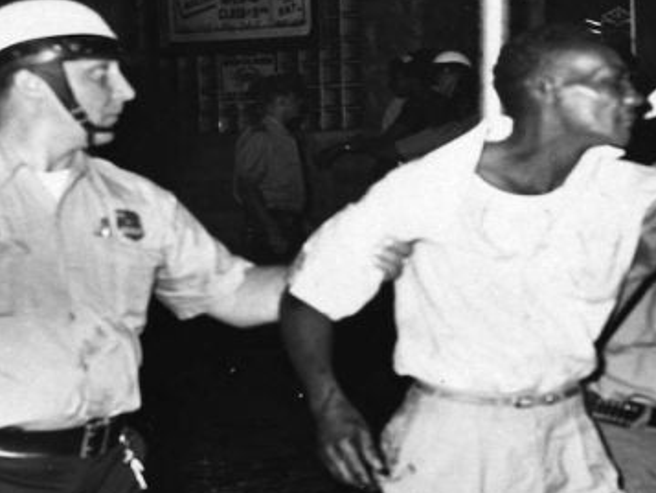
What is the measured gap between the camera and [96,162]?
187 inches

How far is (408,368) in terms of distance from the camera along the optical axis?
14.0 feet

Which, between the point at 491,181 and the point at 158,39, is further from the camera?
the point at 158,39

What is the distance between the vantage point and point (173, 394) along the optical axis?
11.8 m

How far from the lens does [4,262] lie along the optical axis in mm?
4379

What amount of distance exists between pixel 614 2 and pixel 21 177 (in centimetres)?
1129

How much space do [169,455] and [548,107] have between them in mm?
5875

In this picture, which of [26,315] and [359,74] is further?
[359,74]

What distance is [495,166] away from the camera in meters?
4.29

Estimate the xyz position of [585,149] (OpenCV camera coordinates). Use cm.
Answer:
(60, -22, 438)

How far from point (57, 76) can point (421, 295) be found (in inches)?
40.1

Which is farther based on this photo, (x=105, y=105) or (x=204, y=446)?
(x=204, y=446)

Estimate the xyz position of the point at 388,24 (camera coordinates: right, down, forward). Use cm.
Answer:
(48, -176, 1509)

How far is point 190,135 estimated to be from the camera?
16227 millimetres

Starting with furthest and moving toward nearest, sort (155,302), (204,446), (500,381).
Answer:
(155,302)
(204,446)
(500,381)

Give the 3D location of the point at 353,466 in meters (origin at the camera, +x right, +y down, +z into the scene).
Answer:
(0.06, 0.48, 4.14)

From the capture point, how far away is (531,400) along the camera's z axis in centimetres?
419

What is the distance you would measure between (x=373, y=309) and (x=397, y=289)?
974 cm

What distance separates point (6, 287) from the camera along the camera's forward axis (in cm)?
435

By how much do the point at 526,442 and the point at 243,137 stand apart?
31.7 ft

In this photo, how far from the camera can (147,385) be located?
1233 centimetres

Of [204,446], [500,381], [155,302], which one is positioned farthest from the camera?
[155,302]

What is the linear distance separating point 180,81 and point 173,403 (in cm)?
529
